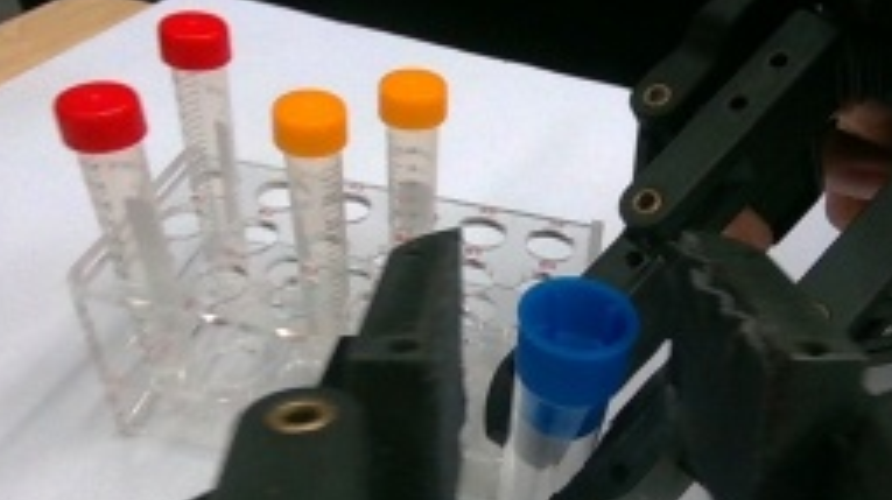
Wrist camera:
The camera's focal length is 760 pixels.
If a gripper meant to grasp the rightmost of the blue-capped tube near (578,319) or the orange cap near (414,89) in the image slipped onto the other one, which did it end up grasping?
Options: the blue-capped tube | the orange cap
the orange cap
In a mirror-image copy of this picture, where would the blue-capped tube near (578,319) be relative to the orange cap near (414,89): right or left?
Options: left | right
left
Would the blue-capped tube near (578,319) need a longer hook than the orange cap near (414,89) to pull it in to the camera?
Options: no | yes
no
